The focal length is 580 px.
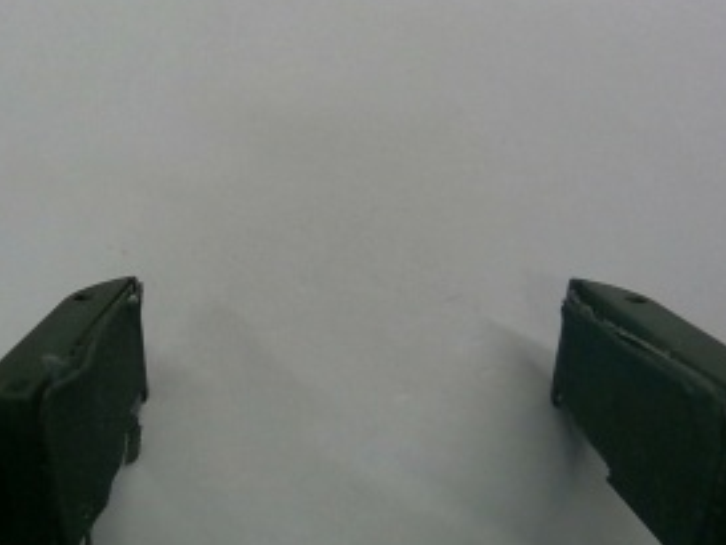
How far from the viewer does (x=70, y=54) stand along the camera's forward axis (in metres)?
0.146

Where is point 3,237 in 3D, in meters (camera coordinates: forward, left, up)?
(0.118, 0.078, 0.008)

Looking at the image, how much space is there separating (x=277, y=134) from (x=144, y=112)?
0.111 ft

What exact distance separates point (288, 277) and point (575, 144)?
81 mm

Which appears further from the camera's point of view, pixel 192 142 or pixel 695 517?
pixel 192 142

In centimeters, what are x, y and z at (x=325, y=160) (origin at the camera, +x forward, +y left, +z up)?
(13.9, 0.9, 2.7)

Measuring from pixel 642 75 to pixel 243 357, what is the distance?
0.434 feet

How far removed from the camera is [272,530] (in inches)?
3.92

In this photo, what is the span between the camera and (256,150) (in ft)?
0.452

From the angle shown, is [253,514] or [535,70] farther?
[535,70]

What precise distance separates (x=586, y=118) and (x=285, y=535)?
0.407ft

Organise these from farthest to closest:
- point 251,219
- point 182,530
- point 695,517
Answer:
1. point 251,219
2. point 182,530
3. point 695,517

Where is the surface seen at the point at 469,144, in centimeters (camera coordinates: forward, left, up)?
(14.6, -2.6, 3.1)

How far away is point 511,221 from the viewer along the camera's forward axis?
0.451ft

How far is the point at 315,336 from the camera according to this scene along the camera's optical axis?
11.8 centimetres

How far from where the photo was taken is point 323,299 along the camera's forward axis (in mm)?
122

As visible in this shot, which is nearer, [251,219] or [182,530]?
[182,530]

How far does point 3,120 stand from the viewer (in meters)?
0.133

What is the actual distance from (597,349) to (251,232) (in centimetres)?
7.3

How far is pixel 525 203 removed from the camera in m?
0.140

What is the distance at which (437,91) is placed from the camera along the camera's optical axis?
0.503 feet

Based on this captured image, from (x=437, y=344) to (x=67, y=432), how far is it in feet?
0.253

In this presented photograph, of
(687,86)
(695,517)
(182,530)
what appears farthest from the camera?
(687,86)
